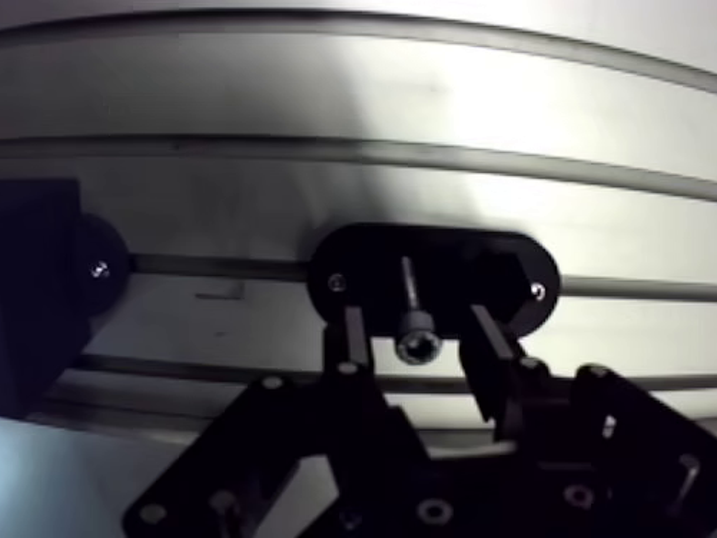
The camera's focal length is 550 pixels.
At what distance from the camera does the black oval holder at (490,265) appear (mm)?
Looks like 210 millimeters.
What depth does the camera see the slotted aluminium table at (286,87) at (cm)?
The slotted aluminium table at (286,87) sits about 19.9 centimeters away.
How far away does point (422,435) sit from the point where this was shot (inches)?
Close to 9.8 inches.
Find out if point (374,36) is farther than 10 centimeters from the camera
Yes.
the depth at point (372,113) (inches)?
I'd say 8.0 inches.
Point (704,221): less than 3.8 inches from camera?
No.
